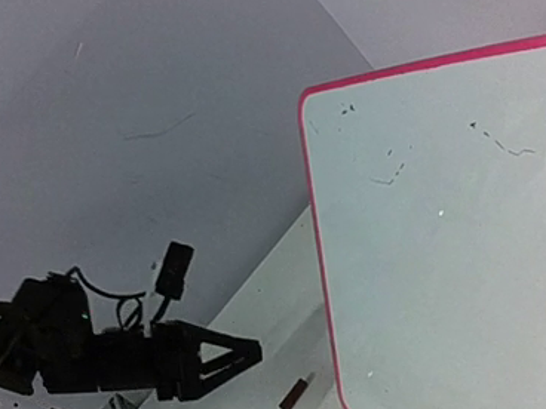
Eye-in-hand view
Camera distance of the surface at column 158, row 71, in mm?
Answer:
around 785 mm
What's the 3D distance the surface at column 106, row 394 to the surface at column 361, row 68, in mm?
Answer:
around 758 mm
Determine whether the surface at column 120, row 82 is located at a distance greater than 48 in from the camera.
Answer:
no
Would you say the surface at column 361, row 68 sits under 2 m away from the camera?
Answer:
yes
